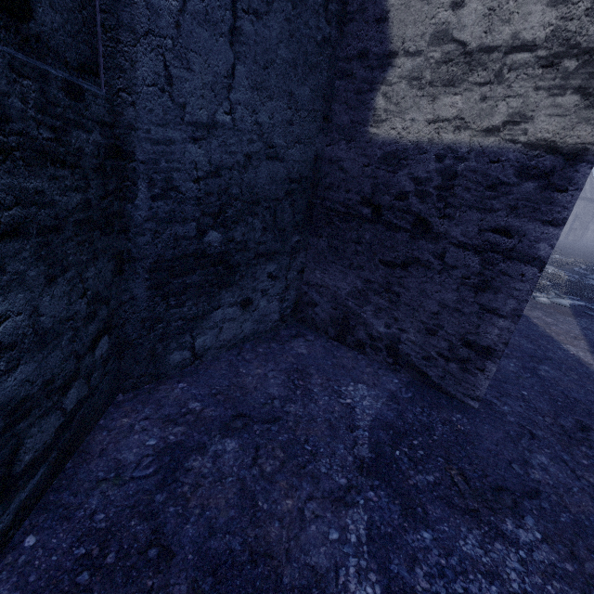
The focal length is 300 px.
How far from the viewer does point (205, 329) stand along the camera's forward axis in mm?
3078

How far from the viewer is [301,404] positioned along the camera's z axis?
9.32 ft

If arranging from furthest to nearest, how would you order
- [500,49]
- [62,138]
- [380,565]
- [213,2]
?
[500,49] > [213,2] > [380,565] > [62,138]

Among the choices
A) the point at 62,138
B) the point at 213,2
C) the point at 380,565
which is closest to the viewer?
the point at 62,138

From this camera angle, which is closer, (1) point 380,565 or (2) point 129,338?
(1) point 380,565

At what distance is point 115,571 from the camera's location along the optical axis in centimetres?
150

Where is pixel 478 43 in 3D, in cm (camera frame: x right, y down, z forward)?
(157, -219, 256)

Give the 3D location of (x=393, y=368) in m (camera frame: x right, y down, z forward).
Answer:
(1.19, 0.89, 3.68)

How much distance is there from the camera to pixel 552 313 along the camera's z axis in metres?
7.22

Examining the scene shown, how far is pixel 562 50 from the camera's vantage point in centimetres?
228

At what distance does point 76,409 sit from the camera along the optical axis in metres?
1.95

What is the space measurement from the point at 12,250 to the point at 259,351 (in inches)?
101

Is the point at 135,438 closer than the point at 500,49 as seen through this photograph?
Yes

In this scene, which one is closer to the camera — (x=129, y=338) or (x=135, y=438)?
(x=135, y=438)

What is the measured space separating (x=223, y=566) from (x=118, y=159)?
2.49 metres

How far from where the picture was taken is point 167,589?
146 cm

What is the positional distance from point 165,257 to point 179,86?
4.07 feet

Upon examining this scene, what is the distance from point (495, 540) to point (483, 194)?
2.72 m

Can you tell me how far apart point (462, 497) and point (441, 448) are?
1.42 ft

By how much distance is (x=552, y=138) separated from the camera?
2.42 metres

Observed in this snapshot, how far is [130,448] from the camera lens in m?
2.13

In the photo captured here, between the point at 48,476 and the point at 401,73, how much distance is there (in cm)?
431

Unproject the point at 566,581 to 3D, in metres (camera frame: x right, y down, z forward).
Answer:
(1.62, 1.71, 1.79)
